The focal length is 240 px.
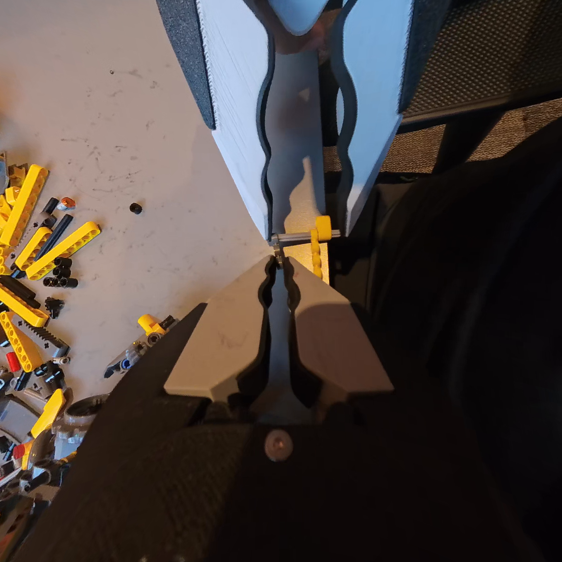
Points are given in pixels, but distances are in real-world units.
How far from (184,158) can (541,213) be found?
0.212 metres

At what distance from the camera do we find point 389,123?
0.101 m

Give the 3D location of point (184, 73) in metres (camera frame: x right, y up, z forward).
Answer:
(-0.038, 0.082, 0.093)

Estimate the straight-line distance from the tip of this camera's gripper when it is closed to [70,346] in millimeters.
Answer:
177

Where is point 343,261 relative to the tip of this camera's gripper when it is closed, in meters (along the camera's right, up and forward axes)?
(0.060, 0.004, 0.073)

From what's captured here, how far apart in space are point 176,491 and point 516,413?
0.427 ft

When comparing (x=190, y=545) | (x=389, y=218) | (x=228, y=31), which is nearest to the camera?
(x=190, y=545)

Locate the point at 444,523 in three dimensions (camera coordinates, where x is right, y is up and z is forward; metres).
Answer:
(0.028, -0.041, 0.040)

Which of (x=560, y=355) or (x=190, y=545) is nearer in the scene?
(x=190, y=545)

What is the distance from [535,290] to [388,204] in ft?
0.509

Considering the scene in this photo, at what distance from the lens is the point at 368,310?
21.1 centimetres

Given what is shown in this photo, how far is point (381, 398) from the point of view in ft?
0.207

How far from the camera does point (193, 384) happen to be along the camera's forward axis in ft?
0.215

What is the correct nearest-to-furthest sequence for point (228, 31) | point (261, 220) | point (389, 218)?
point (228, 31), point (261, 220), point (389, 218)

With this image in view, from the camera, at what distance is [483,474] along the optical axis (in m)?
0.049

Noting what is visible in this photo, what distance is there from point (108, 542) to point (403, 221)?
25.3 cm

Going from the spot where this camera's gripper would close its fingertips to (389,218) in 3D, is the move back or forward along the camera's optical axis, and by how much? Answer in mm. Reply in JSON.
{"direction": "forward", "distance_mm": 72}

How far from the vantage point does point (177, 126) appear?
181mm

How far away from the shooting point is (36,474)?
0.430 ft

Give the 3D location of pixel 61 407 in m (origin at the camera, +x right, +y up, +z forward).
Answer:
(-0.160, -0.092, 0.172)

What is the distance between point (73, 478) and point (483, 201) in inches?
8.56

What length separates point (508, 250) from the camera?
11.1 cm

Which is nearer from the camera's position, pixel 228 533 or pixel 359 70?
pixel 228 533

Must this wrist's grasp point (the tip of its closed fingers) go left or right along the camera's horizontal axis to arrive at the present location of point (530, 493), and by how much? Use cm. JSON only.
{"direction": "right", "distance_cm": 10.2}

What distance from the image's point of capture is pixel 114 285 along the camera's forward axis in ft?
0.588

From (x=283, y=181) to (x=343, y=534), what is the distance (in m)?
0.164

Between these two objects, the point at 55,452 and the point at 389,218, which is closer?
the point at 55,452
